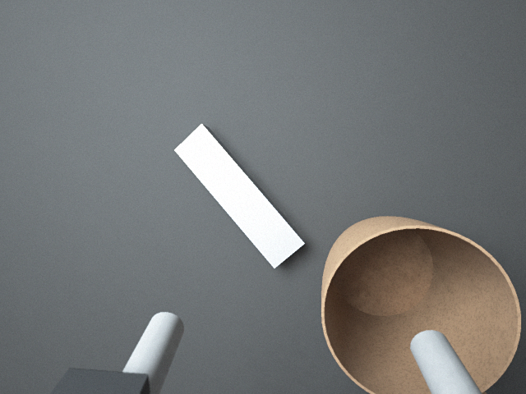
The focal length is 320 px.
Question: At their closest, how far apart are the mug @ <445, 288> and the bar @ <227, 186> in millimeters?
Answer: 20 mm

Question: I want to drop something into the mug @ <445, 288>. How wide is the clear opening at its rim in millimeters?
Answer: 88 mm

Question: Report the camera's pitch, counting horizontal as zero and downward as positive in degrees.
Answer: 80 degrees

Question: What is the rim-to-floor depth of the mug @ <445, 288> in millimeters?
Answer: 92 mm

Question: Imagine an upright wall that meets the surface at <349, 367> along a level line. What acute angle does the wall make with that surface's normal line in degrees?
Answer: 89 degrees

